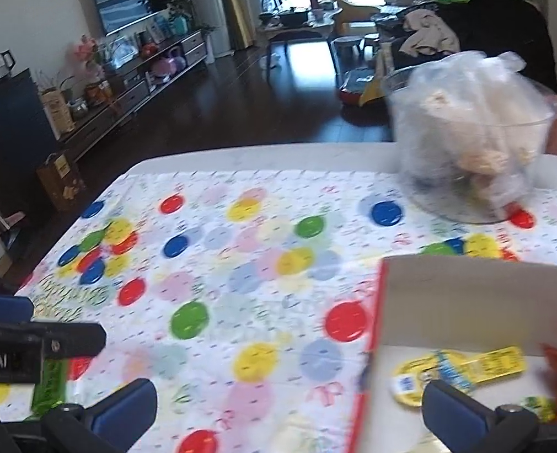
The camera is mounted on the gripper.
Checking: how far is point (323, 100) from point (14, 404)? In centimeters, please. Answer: About 278.9 cm apart.
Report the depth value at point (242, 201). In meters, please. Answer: Depth: 0.594 m.
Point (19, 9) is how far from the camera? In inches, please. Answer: Point (19, 9) sits about 87.0 in away.
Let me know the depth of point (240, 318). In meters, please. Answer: That's 0.416 m.
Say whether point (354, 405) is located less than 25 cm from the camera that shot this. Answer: no
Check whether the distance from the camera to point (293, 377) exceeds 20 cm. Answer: yes
